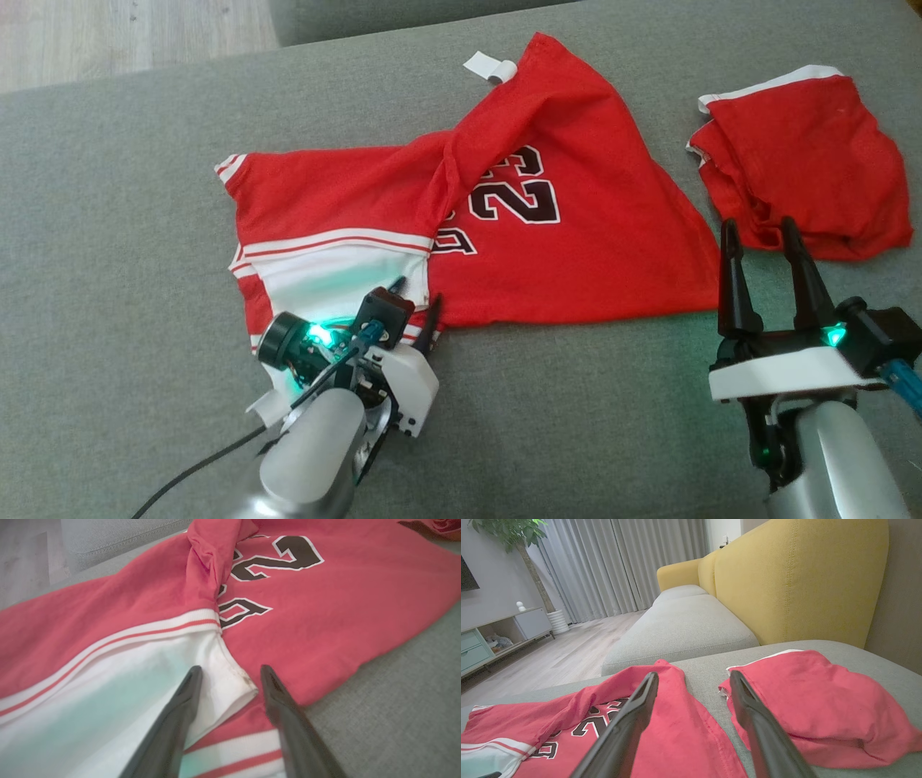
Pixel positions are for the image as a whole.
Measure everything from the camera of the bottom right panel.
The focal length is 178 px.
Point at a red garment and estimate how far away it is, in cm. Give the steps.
Position in the image: (806, 706)
Edge pixels: (785, 653), (881, 766)
Size in pixels = sqrt((881 - 785)^2 + (766 - 653)^2) = 148 px
Real size: about 16.7 cm
Depth = focal length * real size / size in pixels = 178 * 16.7 / 148 = 20.1 cm
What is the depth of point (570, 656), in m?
1.781
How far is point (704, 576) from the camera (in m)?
1.842
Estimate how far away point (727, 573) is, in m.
1.018
